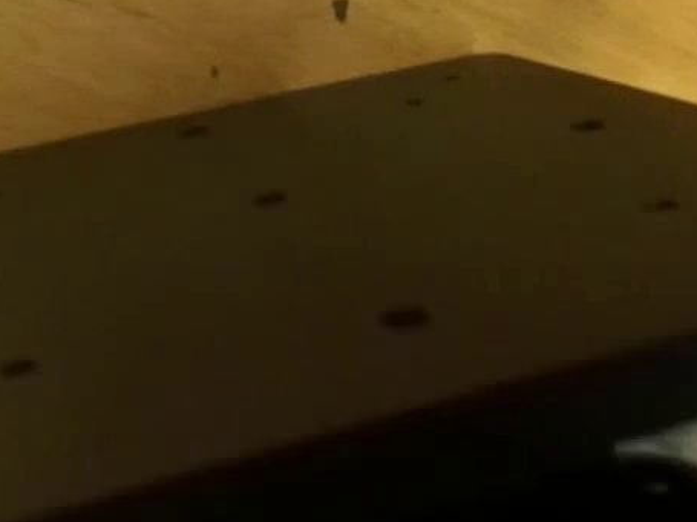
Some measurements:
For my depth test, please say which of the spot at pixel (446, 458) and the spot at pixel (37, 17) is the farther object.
the spot at pixel (37, 17)
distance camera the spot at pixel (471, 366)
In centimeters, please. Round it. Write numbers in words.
ten centimetres
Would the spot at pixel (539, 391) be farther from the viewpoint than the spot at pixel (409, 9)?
no
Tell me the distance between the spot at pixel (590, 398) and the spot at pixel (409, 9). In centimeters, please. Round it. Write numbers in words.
fifteen centimetres
